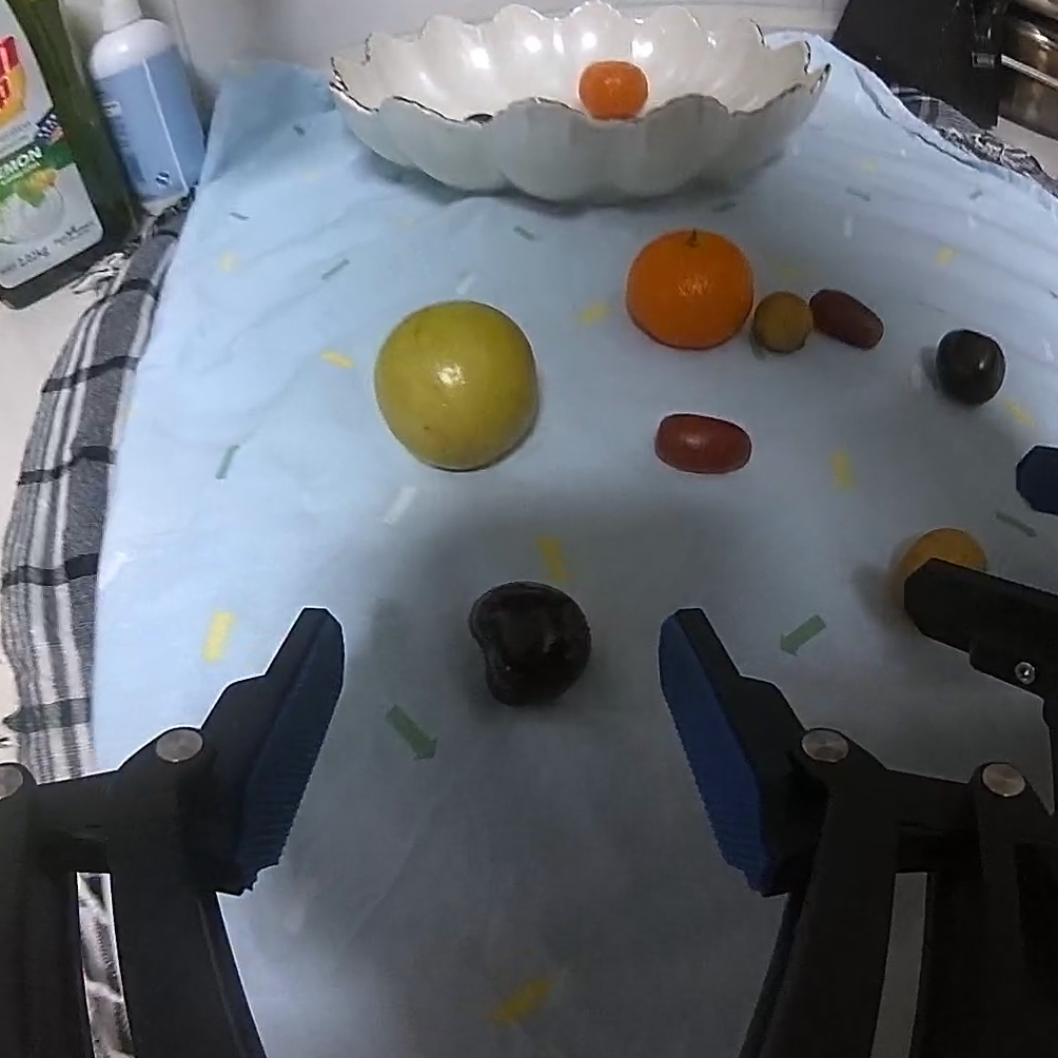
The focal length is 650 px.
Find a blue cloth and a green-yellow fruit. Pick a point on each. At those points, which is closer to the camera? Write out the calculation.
Blue cloth: at (516, 915), depth ≈ 11.0 cm
Green-yellow fruit: at (457, 368), depth ≈ 17.2 cm
Comparison: 11.0 < 17.2
Answer: blue cloth
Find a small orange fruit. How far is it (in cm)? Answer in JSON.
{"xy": [692, 281], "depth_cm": 21.0}
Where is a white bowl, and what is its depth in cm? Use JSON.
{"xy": [505, 120], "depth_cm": 23.5}
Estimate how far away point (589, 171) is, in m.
0.262
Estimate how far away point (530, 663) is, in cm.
13.4
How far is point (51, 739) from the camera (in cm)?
14.1
